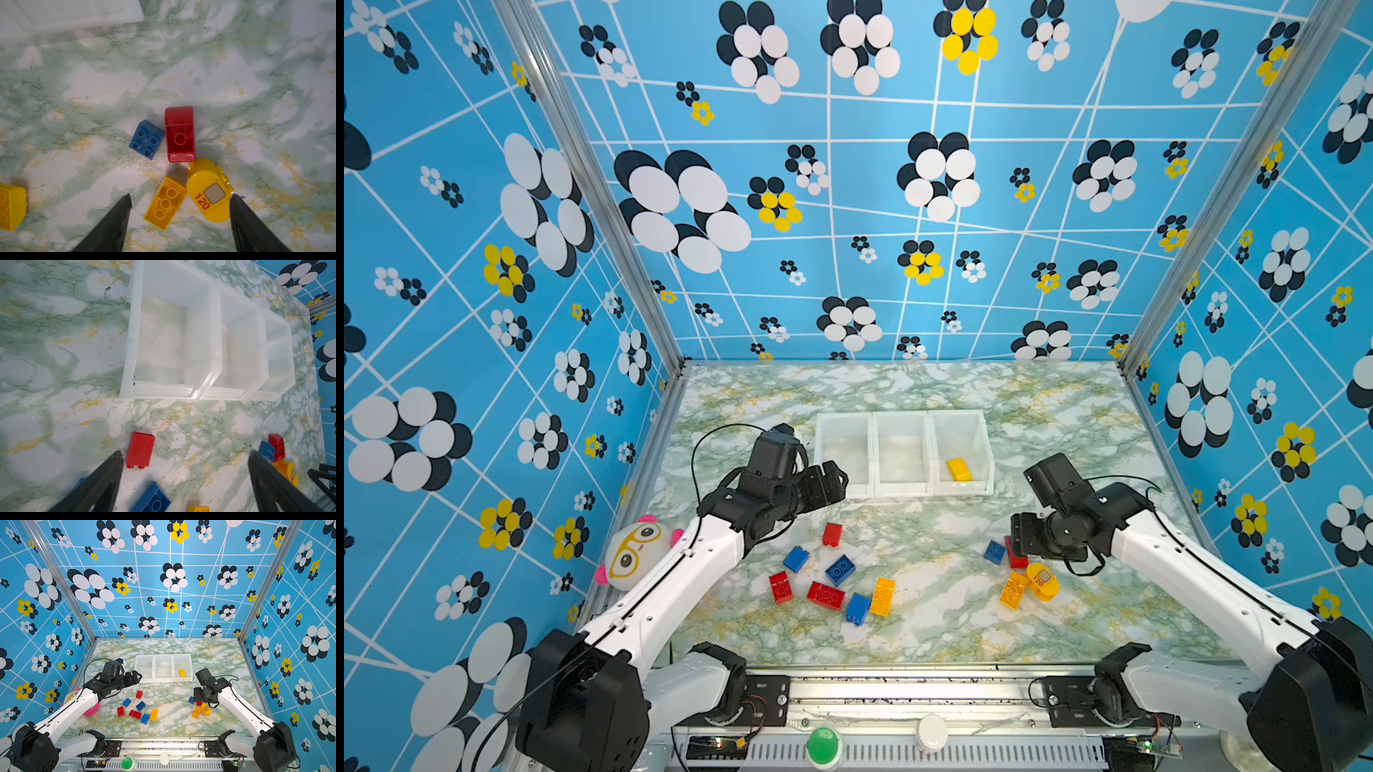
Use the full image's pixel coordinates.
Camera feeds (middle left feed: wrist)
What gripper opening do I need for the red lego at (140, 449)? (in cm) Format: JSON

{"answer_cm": 3.4}

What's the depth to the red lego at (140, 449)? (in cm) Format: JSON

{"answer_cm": 20.0}

